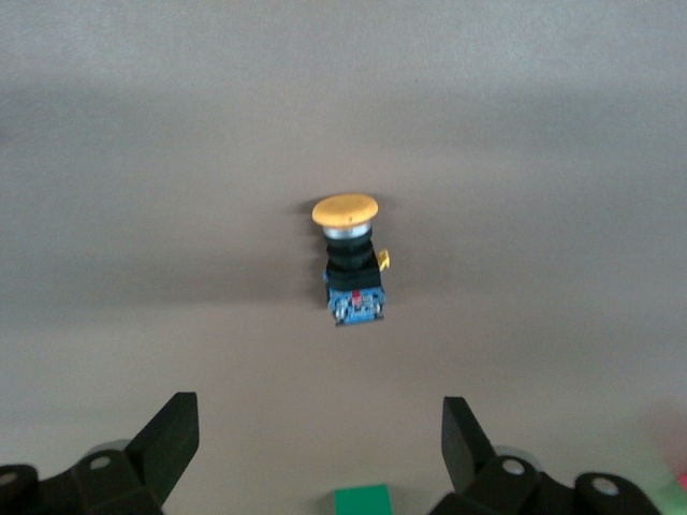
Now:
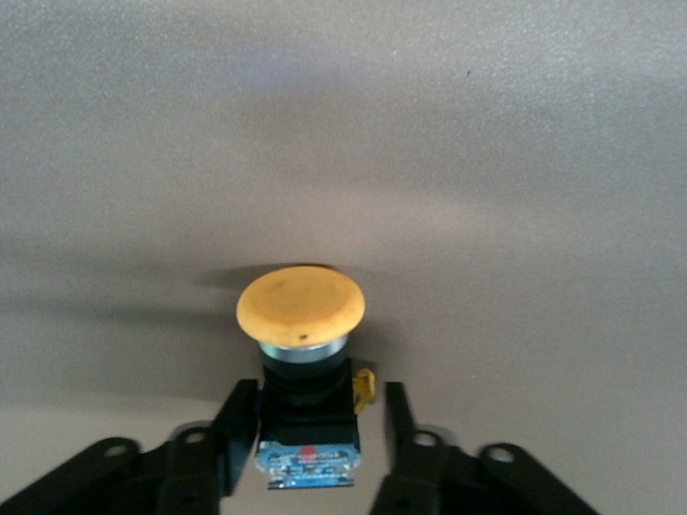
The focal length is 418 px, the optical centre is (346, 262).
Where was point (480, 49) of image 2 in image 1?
[420, 68]
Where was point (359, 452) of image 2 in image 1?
[386, 294]
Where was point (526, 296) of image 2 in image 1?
[469, 199]
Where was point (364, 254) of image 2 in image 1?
[374, 185]
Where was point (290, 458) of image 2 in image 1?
[347, 301]
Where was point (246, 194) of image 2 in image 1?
[308, 159]
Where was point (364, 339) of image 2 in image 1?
[380, 237]
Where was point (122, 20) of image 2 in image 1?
[243, 78]
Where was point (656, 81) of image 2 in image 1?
[512, 72]
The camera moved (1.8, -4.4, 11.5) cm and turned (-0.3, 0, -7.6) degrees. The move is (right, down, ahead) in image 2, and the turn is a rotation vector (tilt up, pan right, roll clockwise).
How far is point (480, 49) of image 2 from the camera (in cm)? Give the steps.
Same point in image 1: (420, 68)
Lens distortion: small
With the camera's turn undone = (420, 68) rotated by (0.3, 0, 7.6) degrees = (445, 77)
Parallax in x = 445 - 480 = -35 px
Pixels from centre = 445 - 346 = 99 px
Depth = (focal length × move right - pixels from centre × move ahead) / parallax = (418 × 1.8 - 99 × 11.5) / (-35) = (752.4 - 1138.5) / (-35) = -386.1 / (-35) = 11.0 cm
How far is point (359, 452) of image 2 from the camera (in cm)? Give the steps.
Same point in image 1: (386, 294)
Lens distortion: small
With the camera's turn undone = (386, 294) rotated by (0.3, 0, 7.6) degrees = (382, 297)
Parallax in y = 297 - 452 = -155 px
Pixels from centre = 297 - 262 = 35 px
Depth = (focal length × move down - pixels from centre × move ahead) / parallax = (418 × (-4.4) - 35 × 11.5) / (-155) = (-1839.2 - 402.5) / (-155) = -2241.7 / (-155) = 14.5 cm
